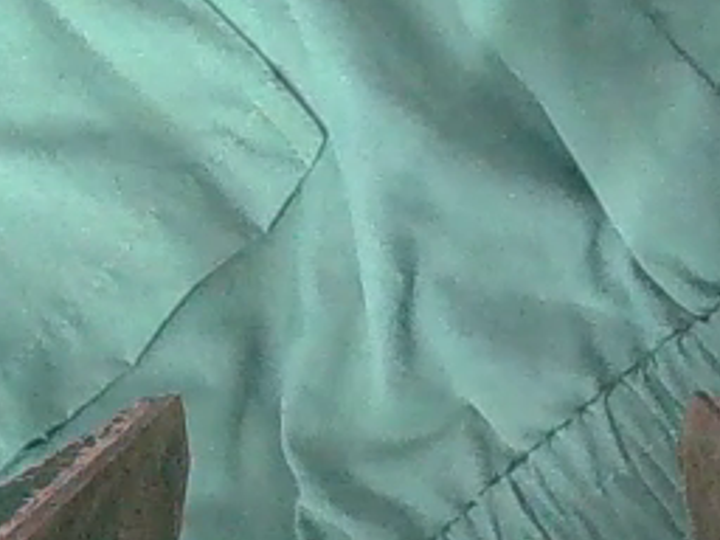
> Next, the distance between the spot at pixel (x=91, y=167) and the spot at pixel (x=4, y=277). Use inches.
Going straight from the spot at pixel (x=91, y=167) to the spot at pixel (x=4, y=277) covers 1.3 in.
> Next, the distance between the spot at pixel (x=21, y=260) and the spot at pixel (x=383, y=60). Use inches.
Going straight from the spot at pixel (x=21, y=260) to the spot at pixel (x=383, y=60) covers 4.1 in.
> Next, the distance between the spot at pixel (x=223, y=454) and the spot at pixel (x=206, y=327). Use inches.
Going straight from the spot at pixel (x=223, y=454) to the spot at pixel (x=206, y=327) covers 1.1 in.
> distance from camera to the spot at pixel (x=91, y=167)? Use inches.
The spot at pixel (x=91, y=167) is at a depth of 10.4 in.
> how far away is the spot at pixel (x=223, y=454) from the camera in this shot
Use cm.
Looking through the camera, the spot at pixel (x=223, y=454) is about 24.8 cm away.
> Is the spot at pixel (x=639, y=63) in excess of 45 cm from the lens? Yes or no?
no
